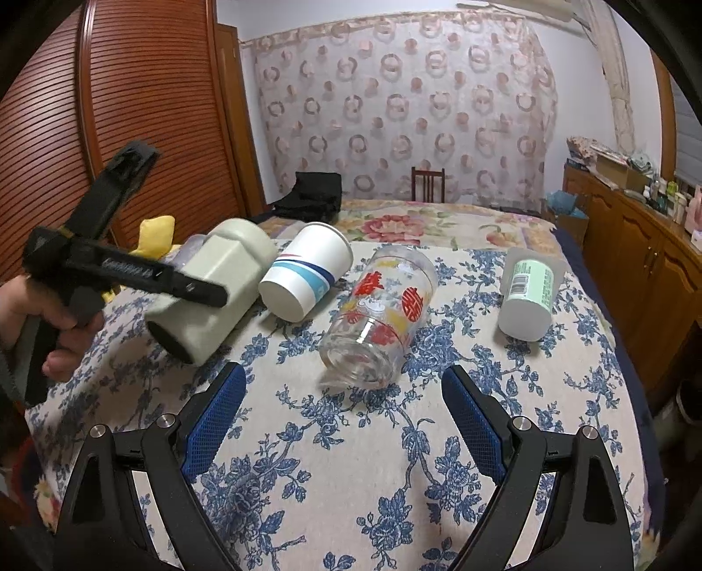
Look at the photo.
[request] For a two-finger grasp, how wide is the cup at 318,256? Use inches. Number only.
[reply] 2
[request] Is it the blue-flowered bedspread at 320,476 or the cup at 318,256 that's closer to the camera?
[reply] blue-flowered bedspread
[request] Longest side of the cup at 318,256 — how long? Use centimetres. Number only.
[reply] 10
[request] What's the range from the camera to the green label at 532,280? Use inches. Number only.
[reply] 7
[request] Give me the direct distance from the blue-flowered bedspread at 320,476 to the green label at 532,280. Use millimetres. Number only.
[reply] 213
